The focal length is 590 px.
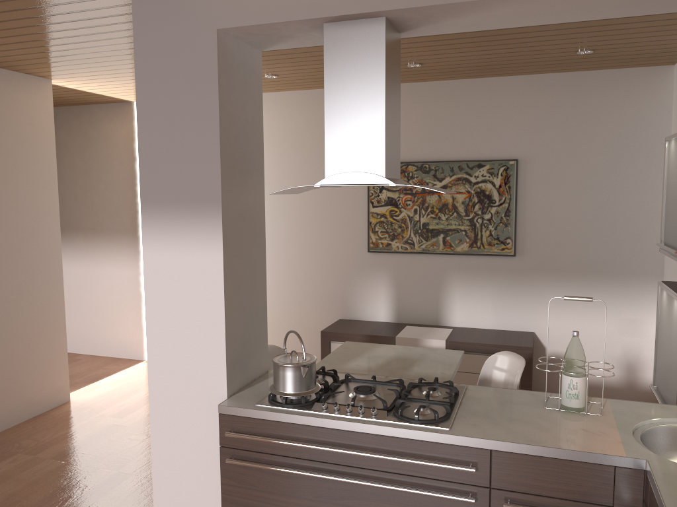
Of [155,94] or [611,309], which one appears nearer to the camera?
[155,94]

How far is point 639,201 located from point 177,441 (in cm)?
382

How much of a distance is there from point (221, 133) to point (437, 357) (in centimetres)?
199

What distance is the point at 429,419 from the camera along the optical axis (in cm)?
221

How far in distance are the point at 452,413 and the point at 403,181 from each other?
95 cm

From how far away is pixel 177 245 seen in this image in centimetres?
250

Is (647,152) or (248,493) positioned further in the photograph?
(647,152)

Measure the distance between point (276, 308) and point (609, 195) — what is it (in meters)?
3.09

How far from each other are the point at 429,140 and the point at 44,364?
3.69 meters

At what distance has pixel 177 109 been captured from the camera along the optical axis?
2434 mm

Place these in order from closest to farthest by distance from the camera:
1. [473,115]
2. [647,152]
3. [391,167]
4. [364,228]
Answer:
[391,167]
[647,152]
[473,115]
[364,228]

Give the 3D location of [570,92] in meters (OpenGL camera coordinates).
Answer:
(1.83, 1.27, -4.62)

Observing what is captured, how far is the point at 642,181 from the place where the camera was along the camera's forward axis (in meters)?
4.52

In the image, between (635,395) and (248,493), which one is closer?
(248,493)

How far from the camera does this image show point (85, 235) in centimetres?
632

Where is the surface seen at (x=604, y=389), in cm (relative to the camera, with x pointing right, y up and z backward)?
(216, -111, -476)

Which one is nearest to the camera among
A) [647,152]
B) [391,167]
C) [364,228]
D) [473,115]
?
[391,167]

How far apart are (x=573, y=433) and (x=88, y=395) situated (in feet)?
14.3

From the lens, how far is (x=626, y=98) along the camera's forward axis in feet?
14.8

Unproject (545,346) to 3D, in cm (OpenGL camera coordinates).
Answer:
(173, -78, -488)

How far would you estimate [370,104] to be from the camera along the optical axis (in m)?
2.24

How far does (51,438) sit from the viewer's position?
4.29m

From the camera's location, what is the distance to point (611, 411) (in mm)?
2325
